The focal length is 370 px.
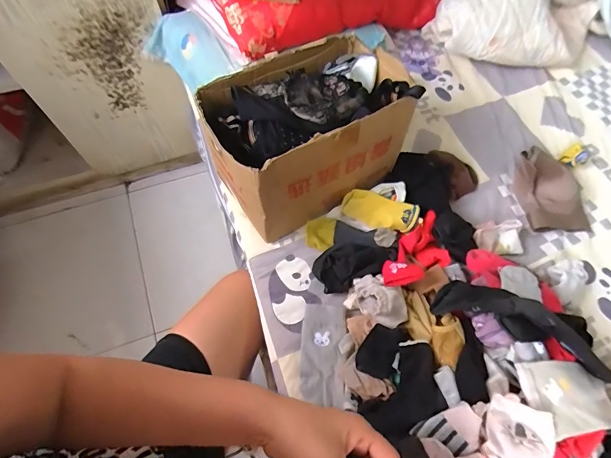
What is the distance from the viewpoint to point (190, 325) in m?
0.60

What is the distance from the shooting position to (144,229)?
1.23m

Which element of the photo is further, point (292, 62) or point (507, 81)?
point (507, 81)

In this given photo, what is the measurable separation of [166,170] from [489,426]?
1167mm

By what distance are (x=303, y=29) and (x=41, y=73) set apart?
600mm

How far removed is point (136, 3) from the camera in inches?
30.59

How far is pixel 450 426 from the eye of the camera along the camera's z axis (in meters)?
0.46

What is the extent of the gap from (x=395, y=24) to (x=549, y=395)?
86.5 centimetres

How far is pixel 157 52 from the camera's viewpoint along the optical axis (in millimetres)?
861

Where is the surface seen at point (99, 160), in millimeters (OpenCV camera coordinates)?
(-621, -206, 1128)

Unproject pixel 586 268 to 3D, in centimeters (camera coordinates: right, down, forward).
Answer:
(51.8, 7.3, 66.9)

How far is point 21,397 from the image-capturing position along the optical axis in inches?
11.68

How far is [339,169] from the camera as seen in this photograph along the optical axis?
60.8cm

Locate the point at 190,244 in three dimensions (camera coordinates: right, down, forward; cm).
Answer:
(-38.3, 5.3, 124.5)

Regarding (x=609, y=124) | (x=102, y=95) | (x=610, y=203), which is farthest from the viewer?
(x=102, y=95)

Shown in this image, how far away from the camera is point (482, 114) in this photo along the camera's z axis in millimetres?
852

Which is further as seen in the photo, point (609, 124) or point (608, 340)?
point (609, 124)

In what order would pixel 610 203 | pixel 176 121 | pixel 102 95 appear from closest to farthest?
pixel 610 203
pixel 102 95
pixel 176 121

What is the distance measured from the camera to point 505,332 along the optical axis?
0.51 m

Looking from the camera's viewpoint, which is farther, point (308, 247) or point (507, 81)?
point (507, 81)

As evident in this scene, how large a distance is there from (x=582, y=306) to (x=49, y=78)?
119.5 cm

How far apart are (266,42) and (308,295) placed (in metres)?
0.51

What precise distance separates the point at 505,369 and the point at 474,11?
2.497ft
